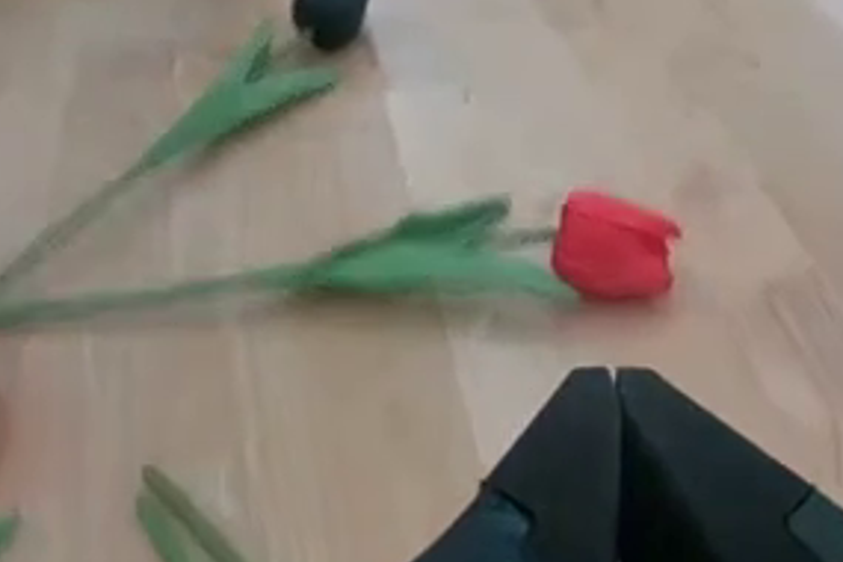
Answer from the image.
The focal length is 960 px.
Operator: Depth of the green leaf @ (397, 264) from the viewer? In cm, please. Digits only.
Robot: 33.3
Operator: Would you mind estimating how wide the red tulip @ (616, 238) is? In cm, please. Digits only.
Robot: 3.9
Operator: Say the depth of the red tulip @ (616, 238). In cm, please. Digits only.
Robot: 32.9
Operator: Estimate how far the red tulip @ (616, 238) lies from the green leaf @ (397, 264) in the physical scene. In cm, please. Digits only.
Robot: 7.6
